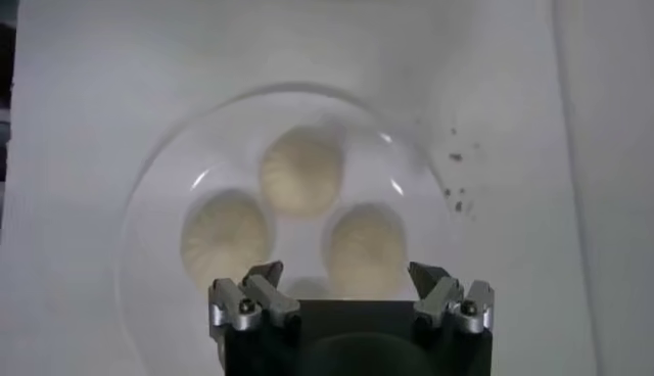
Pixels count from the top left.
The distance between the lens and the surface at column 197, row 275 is 30.9 cm.
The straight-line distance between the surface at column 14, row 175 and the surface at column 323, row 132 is 28.4 cm.
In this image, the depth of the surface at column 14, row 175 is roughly 30.1 cm.
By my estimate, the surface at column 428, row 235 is 33.5 cm from the camera.
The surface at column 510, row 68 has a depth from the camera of 36.6 cm.
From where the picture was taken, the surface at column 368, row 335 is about 13.9 cm away.
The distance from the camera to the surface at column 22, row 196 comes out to 30.1 cm.
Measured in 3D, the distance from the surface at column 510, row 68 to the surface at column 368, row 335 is 34.9 cm.
